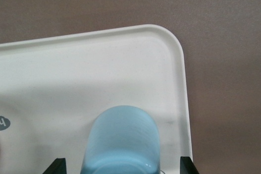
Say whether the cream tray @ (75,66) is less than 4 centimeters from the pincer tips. no
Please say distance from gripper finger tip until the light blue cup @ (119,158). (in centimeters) 4.8 centimeters
